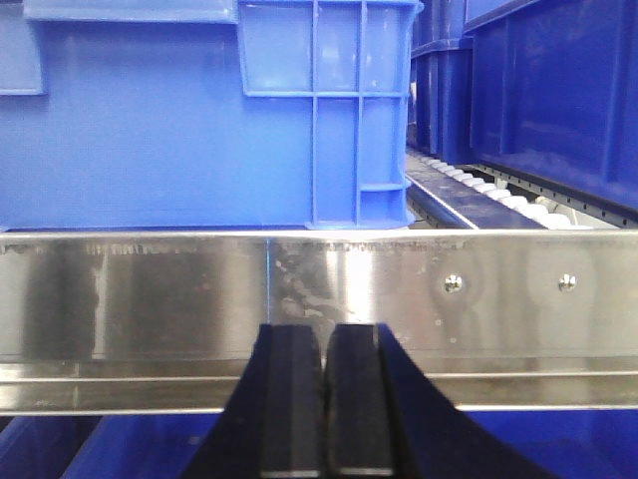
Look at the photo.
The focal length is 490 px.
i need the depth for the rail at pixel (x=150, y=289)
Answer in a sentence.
The z-distance from the camera to the rail at pixel (x=150, y=289) is 23.7 centimeters.
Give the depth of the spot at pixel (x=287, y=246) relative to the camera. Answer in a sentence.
Looking through the camera, the spot at pixel (x=287, y=246) is about 23.7 centimeters away.
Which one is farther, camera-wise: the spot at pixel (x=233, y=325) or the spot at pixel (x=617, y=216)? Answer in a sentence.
Of the spot at pixel (x=233, y=325) and the spot at pixel (x=617, y=216), the camera is farther from the spot at pixel (x=617, y=216).
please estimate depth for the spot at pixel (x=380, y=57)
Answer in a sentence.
The camera's distance to the spot at pixel (x=380, y=57) comes out to 27.8 centimeters.
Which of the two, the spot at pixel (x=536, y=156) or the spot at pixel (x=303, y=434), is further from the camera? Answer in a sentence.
Of the spot at pixel (x=536, y=156) and the spot at pixel (x=303, y=434), the one farther from the camera is the spot at pixel (x=536, y=156).
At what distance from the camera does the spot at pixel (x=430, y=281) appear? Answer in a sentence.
The distance between the lens and the spot at pixel (x=430, y=281) is 24.2 centimeters.
